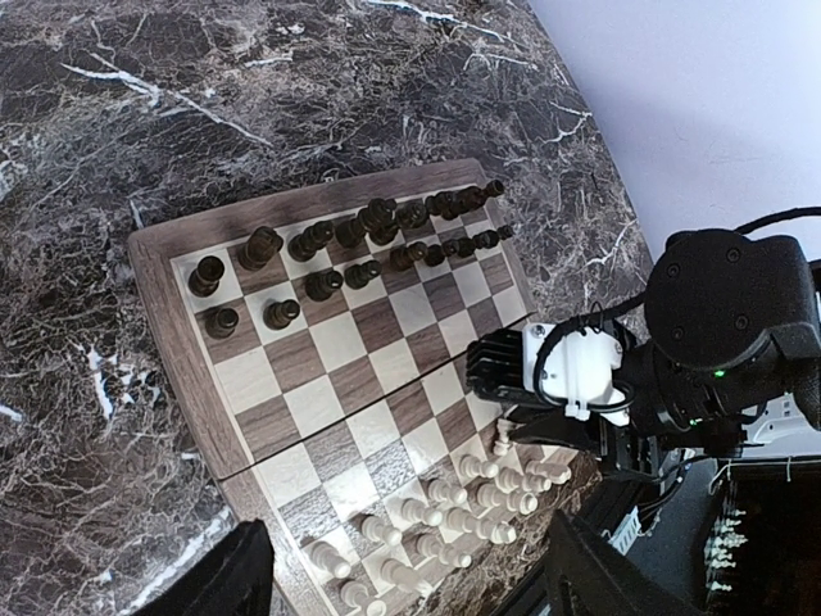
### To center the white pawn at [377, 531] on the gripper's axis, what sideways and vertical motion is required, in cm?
1.6 centimetres left, 13.4 centimetres down

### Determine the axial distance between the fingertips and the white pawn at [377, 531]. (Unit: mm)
106 millimetres

